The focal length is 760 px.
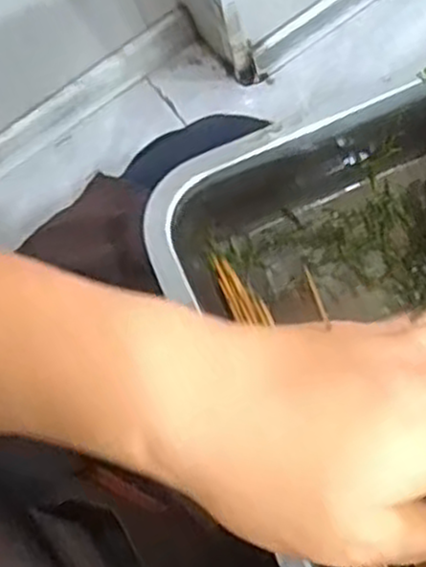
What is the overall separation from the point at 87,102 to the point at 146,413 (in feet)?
3.21

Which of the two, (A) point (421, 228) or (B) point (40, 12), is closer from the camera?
(A) point (421, 228)

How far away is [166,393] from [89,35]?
0.91 meters

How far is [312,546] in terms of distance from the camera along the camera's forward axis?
243 millimetres

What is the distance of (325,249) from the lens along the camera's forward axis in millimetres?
452

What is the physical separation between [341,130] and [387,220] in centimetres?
7.2

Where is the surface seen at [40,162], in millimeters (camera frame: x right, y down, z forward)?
(-259, -188, 1204)

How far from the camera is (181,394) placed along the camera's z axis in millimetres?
255

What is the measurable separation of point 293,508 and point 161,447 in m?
0.05

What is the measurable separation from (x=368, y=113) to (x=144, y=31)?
78.8 centimetres

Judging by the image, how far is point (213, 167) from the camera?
1.312ft

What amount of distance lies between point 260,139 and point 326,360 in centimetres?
17.3

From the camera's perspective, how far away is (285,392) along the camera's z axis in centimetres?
25.3

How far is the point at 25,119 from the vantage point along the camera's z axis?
44.59 inches

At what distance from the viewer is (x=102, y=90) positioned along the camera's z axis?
1.16 metres

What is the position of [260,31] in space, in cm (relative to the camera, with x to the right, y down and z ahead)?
(6.9, -36.4, 107.5)

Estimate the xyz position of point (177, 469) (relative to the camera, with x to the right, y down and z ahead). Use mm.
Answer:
(-10, 59, 251)

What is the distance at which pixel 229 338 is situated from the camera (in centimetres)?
27.4

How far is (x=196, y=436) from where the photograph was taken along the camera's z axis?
24.8 centimetres
